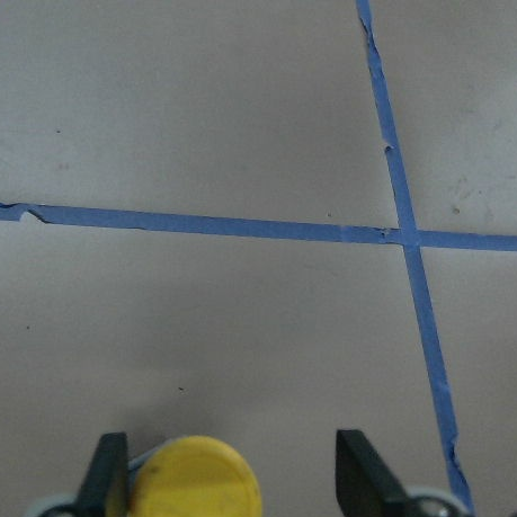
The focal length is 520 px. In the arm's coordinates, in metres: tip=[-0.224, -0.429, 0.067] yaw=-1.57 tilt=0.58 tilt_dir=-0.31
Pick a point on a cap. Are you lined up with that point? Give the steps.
Cap: at (194, 493)
Going straight down, the gripper lands at: (230, 458)
Offset right in the image ≈ -0.010 m
Offset up in the image ≈ -0.010 m
Image right, in the arm's axes = (cos(yaw), sin(yaw)) = (cos(-1.57), sin(-1.57)) = (0.001, -1.000)
Image up, in the arm's axes = (-sin(yaw), cos(yaw)) = (1.000, 0.001)
Move = offset right × image right + offset up × image up = -0.010 × (0.001, -1.000) + (-0.010) × (1.000, 0.001) = (-0.010, 0.010) m
Target = tip + move = (-0.224, -0.429) + (-0.010, 0.010) = (-0.234, -0.419) m
Distance to move = √((-0.010)² + 0.010²) = 0.014 m
Lined up (within 0.02 m)? 0.014 < 0.02, so yes
